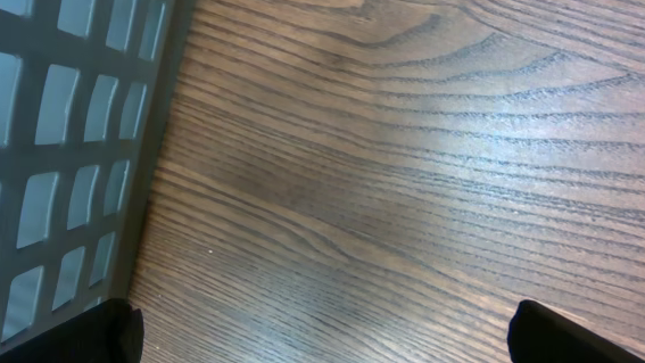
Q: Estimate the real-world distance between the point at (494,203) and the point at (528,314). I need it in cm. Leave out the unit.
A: 11.7
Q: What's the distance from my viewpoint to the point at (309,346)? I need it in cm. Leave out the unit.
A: 21.8
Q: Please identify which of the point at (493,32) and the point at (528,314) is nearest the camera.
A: point at (528,314)
